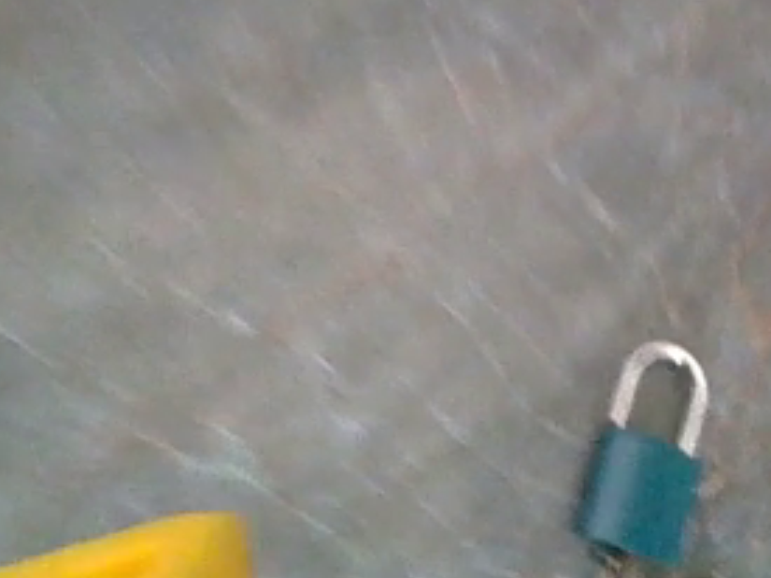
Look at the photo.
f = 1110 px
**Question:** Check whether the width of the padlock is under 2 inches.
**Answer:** yep

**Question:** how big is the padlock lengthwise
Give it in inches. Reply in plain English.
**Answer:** close to 2 inches

